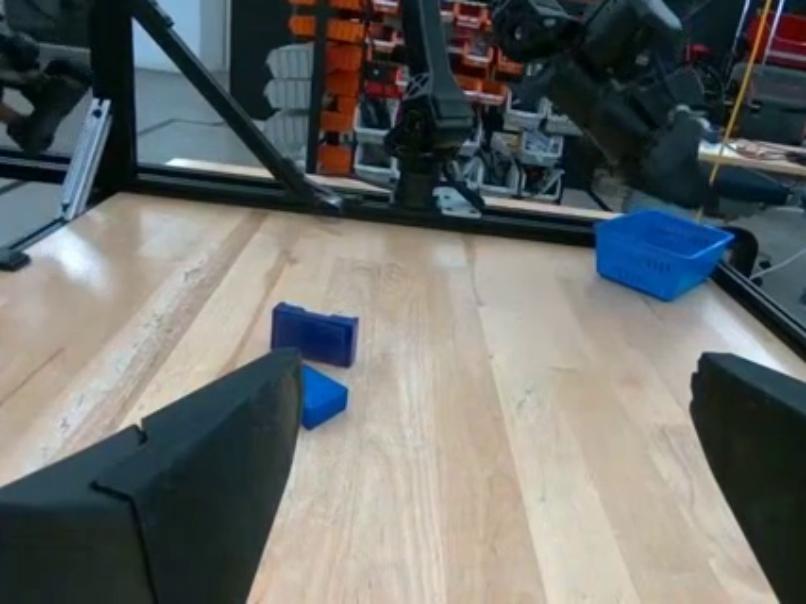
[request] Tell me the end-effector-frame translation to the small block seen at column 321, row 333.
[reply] left: 9.2cm; down: 14.2cm; forward: 29.7cm
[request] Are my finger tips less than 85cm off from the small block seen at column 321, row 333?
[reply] yep
